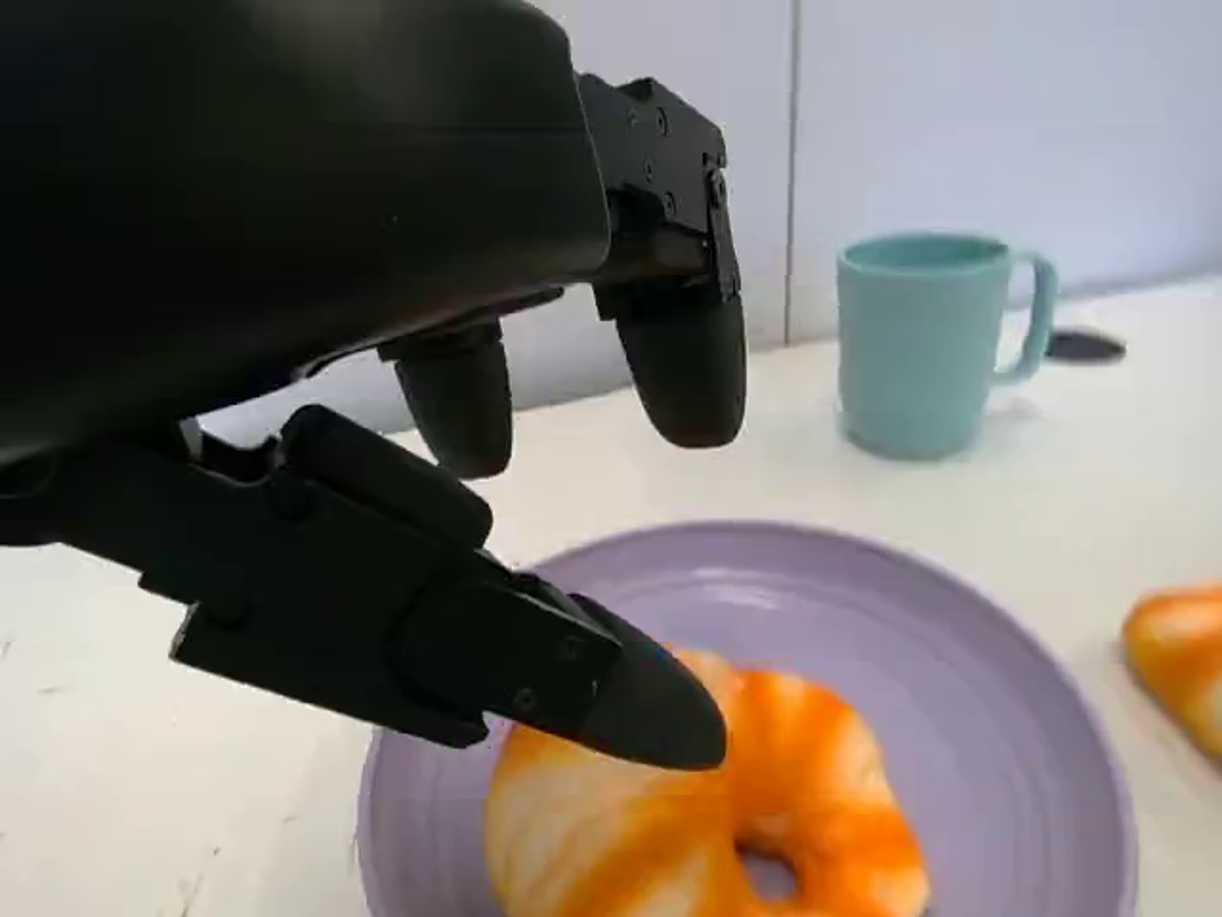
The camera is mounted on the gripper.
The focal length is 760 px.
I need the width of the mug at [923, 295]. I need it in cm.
Looks like 10.2 cm.

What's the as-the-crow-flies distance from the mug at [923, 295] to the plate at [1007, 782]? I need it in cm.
Looks like 20.3 cm.

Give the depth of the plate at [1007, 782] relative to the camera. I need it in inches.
It's 8.2 in away.

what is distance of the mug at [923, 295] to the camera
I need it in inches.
Looks like 12.9 in.

